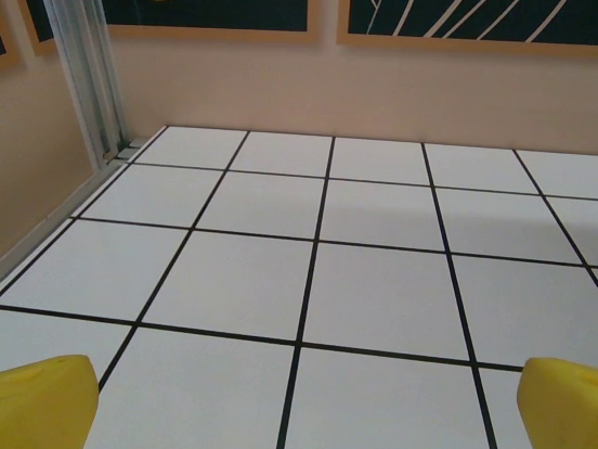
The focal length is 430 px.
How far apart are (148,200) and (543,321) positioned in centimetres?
31.7

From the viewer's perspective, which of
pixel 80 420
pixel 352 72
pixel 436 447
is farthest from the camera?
pixel 352 72

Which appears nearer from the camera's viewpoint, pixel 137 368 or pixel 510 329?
pixel 137 368

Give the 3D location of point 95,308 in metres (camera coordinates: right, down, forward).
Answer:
(-0.128, 0.053, 0.271)

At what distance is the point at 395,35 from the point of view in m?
0.426

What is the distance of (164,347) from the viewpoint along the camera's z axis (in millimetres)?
246

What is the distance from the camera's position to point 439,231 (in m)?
0.344

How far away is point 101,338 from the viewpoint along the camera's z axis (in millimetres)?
251

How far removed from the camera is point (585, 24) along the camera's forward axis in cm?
39.8

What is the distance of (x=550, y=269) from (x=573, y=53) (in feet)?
0.797

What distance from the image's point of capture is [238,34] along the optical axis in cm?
44.5

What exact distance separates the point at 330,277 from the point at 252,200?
11.8 centimetres

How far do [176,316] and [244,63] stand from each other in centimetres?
30.2

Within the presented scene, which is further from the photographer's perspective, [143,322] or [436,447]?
[143,322]

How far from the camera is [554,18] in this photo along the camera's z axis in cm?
39.9

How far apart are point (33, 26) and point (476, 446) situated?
19.04 inches

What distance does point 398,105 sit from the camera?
1.526ft

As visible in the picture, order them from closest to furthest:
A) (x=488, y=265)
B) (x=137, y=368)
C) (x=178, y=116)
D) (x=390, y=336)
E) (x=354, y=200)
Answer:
1. (x=137, y=368)
2. (x=390, y=336)
3. (x=488, y=265)
4. (x=354, y=200)
5. (x=178, y=116)

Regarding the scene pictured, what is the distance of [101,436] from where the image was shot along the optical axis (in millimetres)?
203

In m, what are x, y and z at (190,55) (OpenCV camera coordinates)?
(-0.118, -0.183, 0.464)

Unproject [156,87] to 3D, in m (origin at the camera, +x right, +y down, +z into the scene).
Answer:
(-0.163, -0.157, 0.489)

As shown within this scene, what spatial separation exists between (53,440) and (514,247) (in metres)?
0.327
